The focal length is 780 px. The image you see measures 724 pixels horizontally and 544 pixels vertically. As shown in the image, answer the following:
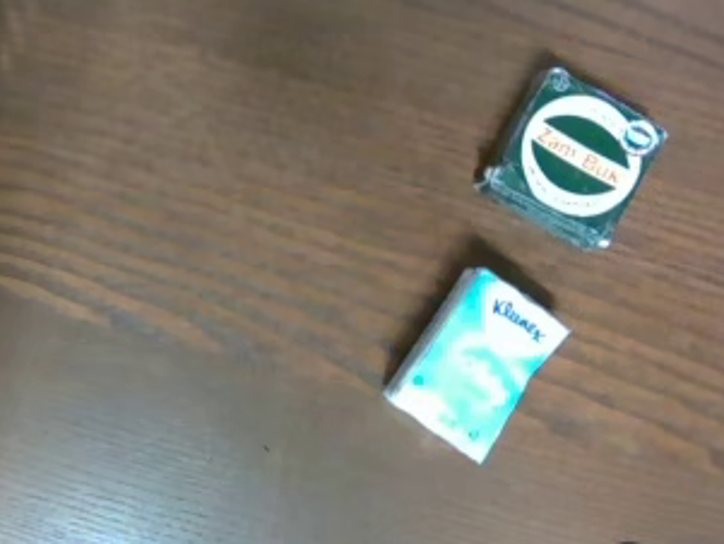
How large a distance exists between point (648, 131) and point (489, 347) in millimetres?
127

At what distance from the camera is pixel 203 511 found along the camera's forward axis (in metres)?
0.365

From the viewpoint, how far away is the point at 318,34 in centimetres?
39.8

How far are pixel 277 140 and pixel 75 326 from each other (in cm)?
13.5

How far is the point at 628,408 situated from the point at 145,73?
0.288 m

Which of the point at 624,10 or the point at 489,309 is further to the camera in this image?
the point at 624,10

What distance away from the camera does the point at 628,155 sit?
392 millimetres

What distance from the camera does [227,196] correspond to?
1.252 feet

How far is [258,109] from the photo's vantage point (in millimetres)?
389

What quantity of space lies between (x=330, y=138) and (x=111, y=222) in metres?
0.115

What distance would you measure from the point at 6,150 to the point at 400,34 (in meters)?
0.204

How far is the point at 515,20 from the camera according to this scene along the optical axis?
416 millimetres

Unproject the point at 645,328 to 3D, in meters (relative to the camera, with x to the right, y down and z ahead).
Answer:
(0.134, 0.028, 0.412)

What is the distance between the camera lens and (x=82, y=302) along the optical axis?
364mm

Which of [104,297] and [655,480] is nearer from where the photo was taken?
[104,297]

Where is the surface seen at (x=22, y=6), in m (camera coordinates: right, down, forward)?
(-0.169, -0.134, 0.373)

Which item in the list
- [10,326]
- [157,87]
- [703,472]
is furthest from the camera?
[703,472]

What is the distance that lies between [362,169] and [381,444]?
13.4 centimetres

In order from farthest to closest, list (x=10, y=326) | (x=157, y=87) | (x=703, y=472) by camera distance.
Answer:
(x=703, y=472)
(x=157, y=87)
(x=10, y=326)

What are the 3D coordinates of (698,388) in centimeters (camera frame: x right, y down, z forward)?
(15.9, 5.7, 41.3)

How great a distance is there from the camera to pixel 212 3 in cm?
39.0

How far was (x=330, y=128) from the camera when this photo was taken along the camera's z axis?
1.293ft
